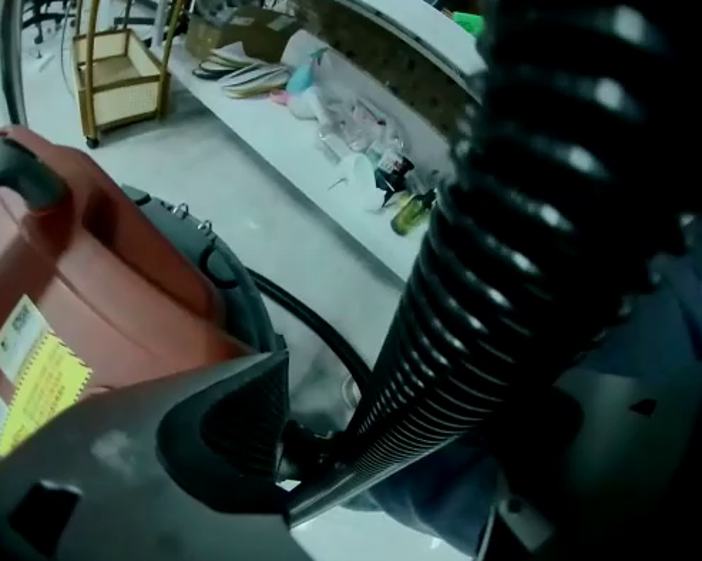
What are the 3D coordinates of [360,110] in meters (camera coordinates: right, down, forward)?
(0.021, -0.635, 0.658)

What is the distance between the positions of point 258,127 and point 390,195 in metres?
0.417

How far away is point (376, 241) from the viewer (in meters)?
0.541

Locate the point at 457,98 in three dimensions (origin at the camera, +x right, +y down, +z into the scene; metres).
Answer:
(0.419, -0.730, 0.616)

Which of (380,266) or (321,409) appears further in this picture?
(380,266)

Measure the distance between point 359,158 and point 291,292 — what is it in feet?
1.294

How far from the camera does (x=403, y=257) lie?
556mm

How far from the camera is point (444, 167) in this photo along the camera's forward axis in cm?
80.4

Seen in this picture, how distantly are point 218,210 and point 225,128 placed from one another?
14.76 inches

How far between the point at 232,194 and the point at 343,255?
1.250 feet

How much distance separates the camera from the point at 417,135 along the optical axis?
761 mm

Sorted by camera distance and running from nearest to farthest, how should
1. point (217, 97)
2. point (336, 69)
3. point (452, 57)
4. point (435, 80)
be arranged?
point (452, 57)
point (217, 97)
point (435, 80)
point (336, 69)

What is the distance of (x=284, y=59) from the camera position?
62.5 cm

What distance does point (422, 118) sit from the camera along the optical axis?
73.6 cm

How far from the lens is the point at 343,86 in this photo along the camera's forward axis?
650 mm

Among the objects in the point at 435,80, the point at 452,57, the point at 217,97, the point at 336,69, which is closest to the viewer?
the point at 452,57

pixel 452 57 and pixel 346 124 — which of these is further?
pixel 346 124

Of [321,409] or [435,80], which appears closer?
[321,409]

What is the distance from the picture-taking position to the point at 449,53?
0.639 feet

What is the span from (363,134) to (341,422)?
2.728ft

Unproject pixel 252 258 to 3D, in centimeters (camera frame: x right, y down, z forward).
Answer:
(-25.4, -5.2, 53.8)

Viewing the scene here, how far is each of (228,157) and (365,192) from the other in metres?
0.478

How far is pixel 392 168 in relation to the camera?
0.521 meters
